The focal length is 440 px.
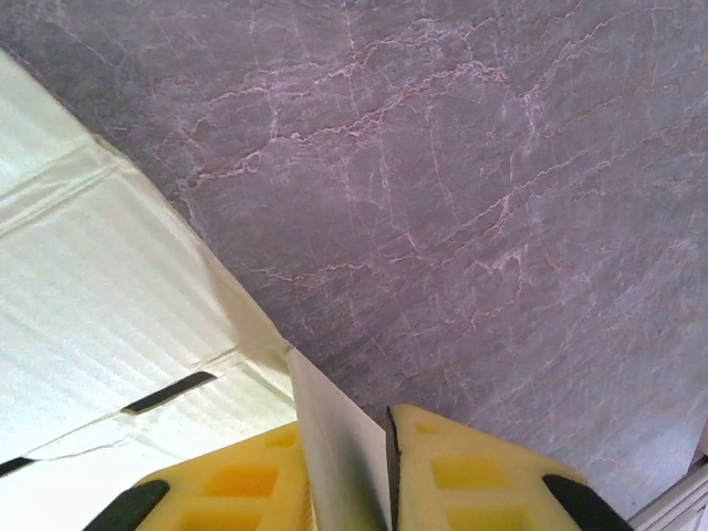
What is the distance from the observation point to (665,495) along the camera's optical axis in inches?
19.21

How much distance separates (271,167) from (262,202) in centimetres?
1.2

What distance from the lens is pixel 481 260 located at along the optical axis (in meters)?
0.205

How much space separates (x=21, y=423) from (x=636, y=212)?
0.306 metres

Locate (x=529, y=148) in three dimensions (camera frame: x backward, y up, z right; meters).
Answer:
(-0.196, 0.053, 0.082)

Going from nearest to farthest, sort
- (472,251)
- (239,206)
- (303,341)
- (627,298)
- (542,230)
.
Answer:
1. (239,206)
2. (303,341)
3. (472,251)
4. (542,230)
5. (627,298)

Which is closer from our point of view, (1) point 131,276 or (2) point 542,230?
(1) point 131,276

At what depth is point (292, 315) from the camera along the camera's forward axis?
0.535 feet

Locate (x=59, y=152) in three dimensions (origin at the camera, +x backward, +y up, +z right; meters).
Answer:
(-0.099, 0.026, -0.067)

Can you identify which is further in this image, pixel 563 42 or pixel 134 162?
pixel 563 42

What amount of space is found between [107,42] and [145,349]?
80 millimetres

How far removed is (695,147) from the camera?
268 mm

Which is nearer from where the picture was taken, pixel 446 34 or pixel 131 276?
pixel 131 276

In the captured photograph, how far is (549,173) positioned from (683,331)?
251mm

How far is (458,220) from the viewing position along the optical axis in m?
0.189

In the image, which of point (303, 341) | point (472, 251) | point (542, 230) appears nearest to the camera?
point (303, 341)

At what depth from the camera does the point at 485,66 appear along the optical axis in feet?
0.555

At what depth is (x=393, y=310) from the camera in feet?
0.615

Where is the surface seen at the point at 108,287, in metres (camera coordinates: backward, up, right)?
(-0.108, -0.005, -0.060)

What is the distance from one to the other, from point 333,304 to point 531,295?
0.122 metres

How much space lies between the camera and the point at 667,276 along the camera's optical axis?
307 millimetres

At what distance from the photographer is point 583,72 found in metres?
0.197

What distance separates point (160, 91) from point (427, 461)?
4.45 inches
